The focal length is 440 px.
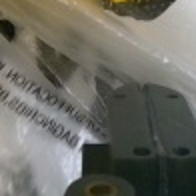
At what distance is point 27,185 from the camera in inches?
3.85

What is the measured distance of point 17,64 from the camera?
0.11 m

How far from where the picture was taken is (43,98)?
0.352 ft

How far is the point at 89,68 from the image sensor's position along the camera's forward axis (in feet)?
0.39

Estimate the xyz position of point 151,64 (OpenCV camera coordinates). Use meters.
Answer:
(0.014, -0.009, 0.112)

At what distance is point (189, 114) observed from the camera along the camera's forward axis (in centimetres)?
9.1

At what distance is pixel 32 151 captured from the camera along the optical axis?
0.333 feet

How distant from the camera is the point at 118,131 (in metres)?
0.09

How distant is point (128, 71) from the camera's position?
4.47 inches

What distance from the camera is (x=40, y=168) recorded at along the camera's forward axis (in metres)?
0.10
